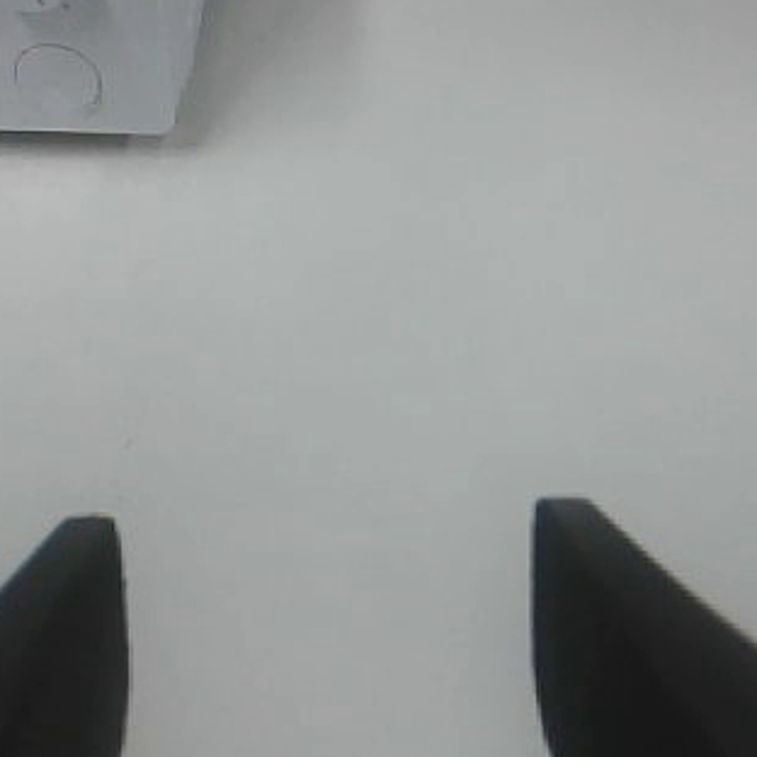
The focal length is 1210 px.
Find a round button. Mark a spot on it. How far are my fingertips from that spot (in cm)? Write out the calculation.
Where the fingertips would meet: pixel (316, 589), depth ≈ 12.0 cm
Round button: pixel (57, 76), depth ≈ 49.9 cm
Forward = object depth − fingertip depth = 49.9 − 12.0 = 37.9 cm
Right of the fingertips ≈ -10.6 cm
Down from the fingertips ≈ -11.2 cm
Straight-line distance = √(forward² + right² + down²) = √(37.9² + (-10.6)² + (-11.2)²) = 40.9 cm
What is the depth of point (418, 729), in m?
0.357
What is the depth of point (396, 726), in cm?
35.7
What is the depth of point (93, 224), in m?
0.503
